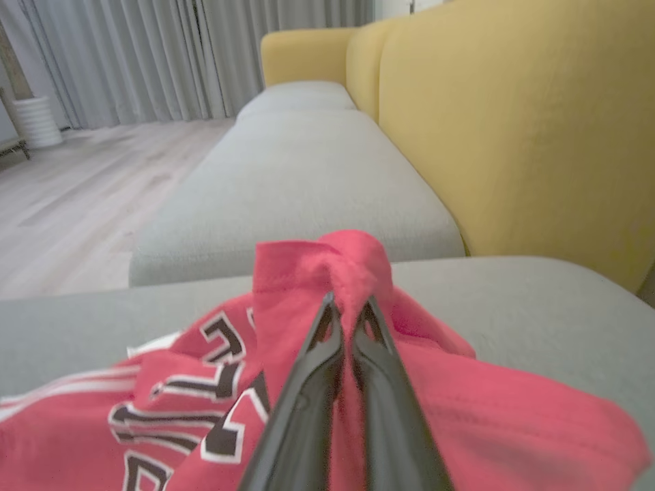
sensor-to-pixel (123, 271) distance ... 1.1 metres
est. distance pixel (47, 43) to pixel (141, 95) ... 0.8 metres
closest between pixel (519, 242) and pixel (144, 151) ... pixel (519, 242)
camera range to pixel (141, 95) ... 3.3 metres
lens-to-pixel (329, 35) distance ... 2.4 metres
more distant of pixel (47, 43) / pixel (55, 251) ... pixel (47, 43)
